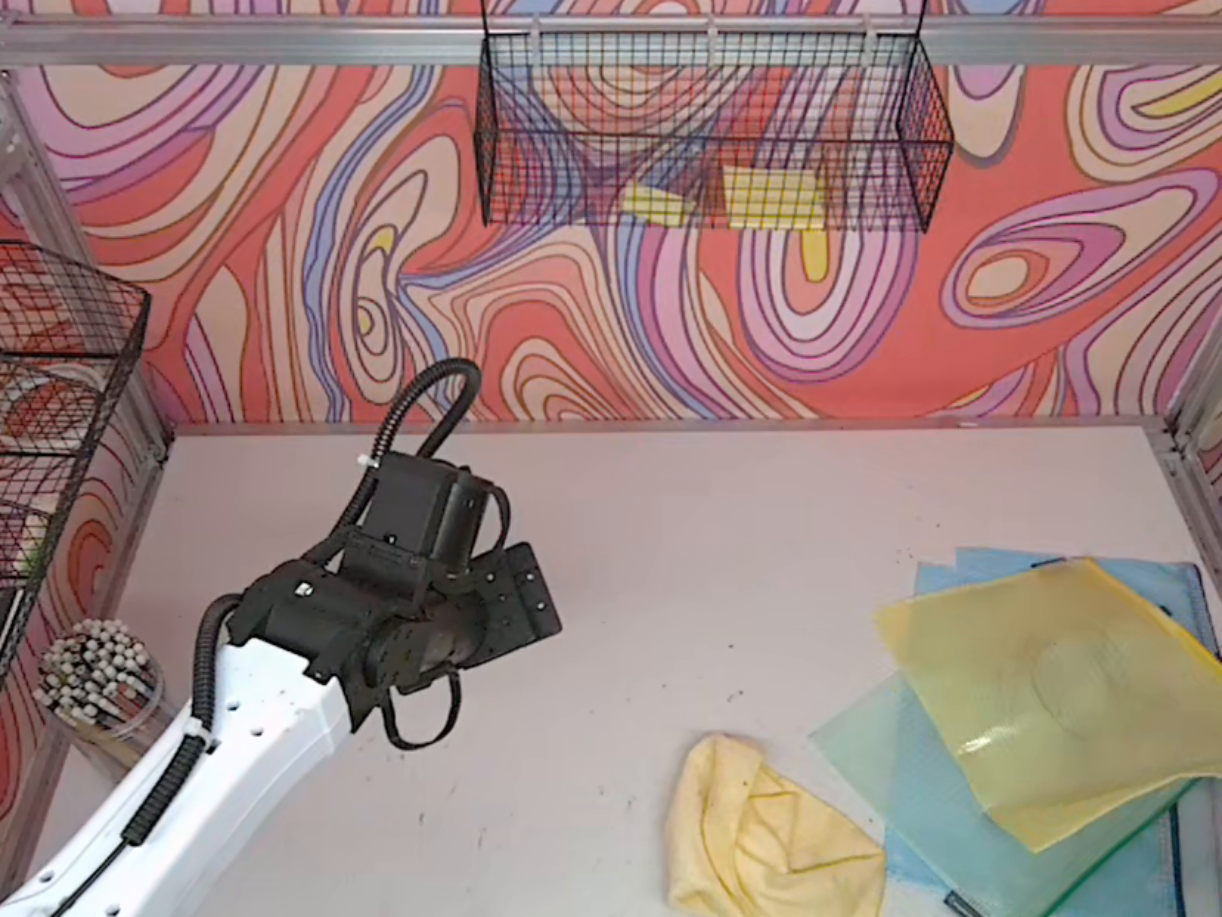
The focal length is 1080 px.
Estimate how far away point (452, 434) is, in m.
0.693
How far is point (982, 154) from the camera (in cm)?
102.7
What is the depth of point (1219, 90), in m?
0.973
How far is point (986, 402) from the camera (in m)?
1.258
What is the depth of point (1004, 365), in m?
1.216
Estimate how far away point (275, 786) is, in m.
0.502
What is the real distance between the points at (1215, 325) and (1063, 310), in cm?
17.4
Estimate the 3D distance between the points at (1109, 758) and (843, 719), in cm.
22.6
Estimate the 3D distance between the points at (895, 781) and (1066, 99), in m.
0.637
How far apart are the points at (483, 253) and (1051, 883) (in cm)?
78.5
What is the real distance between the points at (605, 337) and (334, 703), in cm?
73.8
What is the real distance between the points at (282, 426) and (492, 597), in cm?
65.6
